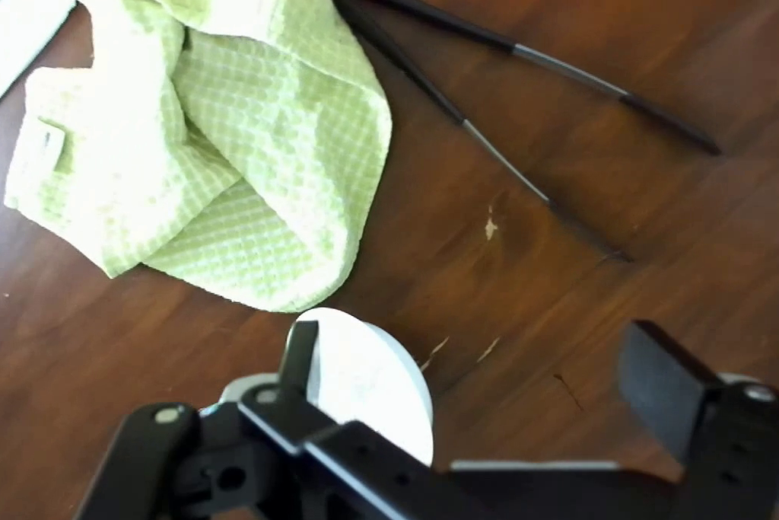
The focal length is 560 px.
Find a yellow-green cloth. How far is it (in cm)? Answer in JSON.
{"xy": [272, 190], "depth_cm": 39.1}
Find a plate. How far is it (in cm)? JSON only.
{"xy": [370, 381], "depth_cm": 36.4}
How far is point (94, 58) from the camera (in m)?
0.428
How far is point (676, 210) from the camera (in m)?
0.375
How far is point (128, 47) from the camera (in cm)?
37.4
